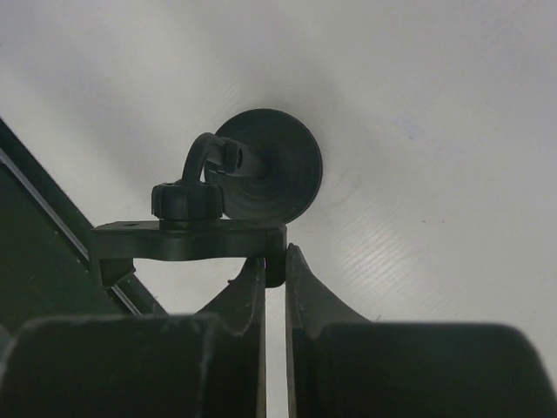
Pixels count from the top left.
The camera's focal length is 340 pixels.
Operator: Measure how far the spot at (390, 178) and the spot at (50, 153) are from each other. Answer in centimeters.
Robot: 35.6 centimetres
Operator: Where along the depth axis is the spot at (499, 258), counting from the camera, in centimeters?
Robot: 30.8 centimetres
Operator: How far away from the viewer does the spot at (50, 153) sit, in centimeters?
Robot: 36.4 centimetres
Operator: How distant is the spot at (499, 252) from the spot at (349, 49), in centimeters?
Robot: 23.1 centimetres
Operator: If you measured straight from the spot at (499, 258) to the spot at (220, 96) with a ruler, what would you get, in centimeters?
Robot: 30.2 centimetres
